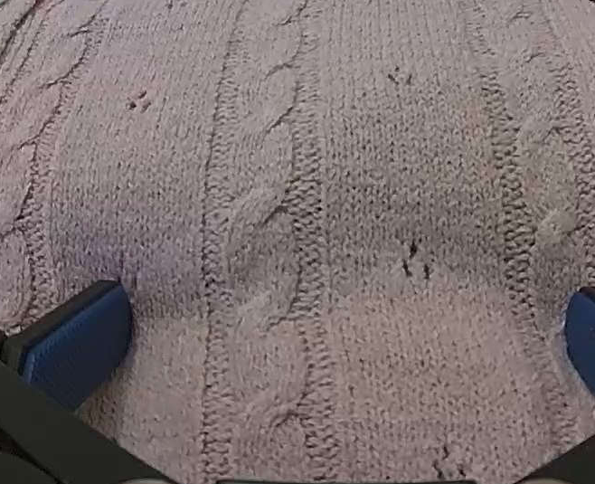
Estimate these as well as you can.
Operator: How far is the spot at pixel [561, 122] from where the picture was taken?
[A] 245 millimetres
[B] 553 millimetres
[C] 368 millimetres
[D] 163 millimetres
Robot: D
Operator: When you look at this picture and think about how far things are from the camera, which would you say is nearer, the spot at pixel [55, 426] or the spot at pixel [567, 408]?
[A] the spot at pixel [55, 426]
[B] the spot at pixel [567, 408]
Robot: A
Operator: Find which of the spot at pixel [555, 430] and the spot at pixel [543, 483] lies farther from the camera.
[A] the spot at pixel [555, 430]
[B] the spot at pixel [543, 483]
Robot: A
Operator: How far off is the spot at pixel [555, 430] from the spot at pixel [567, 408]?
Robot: 6 millimetres.
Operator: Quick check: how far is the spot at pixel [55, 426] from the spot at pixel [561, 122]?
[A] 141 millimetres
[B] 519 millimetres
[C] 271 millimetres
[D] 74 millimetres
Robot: A
